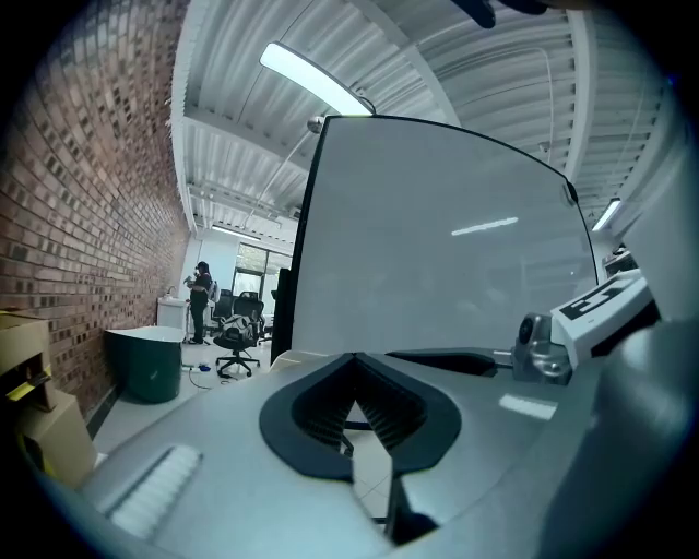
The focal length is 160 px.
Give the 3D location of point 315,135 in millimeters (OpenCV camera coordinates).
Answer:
(-442, -1741, 1655)

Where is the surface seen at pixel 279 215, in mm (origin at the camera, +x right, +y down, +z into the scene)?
(-1469, -1241, 3111)

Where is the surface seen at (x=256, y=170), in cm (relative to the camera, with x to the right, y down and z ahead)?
(-151.9, -169.3, 216.8)

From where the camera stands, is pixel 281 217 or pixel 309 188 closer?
pixel 309 188

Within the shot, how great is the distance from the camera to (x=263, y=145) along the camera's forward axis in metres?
1.55

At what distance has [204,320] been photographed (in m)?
3.03

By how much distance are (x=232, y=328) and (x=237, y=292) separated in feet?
6.17

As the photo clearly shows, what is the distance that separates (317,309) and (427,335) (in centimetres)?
23.1

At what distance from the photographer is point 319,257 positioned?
0.34 meters

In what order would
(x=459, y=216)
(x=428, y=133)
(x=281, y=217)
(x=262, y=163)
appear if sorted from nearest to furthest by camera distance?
(x=459, y=216)
(x=428, y=133)
(x=262, y=163)
(x=281, y=217)

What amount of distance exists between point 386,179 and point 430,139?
0.866ft

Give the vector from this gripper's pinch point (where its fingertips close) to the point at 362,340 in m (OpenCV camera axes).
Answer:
(0.014, 0.073, 0.201)

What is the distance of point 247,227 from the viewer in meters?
3.66

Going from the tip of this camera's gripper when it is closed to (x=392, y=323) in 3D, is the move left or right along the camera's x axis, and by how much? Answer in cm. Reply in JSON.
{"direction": "right", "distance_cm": 7.5}

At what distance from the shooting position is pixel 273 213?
308.7cm

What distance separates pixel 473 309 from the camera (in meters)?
0.31

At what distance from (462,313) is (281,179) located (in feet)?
9.98

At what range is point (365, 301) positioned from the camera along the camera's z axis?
32.5cm

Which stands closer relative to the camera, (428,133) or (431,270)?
(431,270)

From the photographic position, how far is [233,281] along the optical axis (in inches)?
136.88

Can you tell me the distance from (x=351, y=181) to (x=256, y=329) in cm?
259.5

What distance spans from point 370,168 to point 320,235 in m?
0.23

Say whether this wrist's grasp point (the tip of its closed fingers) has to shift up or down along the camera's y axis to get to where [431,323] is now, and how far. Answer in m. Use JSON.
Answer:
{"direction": "down", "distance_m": 0.045}

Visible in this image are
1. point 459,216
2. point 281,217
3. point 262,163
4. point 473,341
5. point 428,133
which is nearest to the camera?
point 473,341

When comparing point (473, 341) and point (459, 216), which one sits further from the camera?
point (459, 216)

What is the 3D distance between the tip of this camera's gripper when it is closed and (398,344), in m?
0.23

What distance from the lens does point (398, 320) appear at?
316 mm
